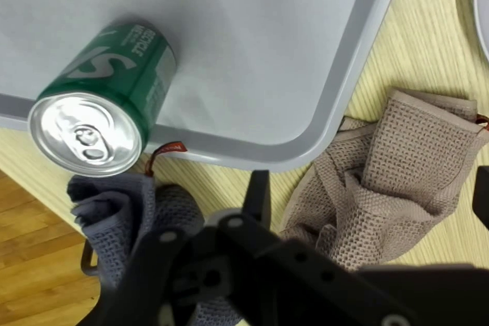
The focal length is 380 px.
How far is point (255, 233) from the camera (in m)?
0.106
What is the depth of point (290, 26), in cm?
27.8
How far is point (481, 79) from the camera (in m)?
0.321
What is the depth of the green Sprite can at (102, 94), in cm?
20.1
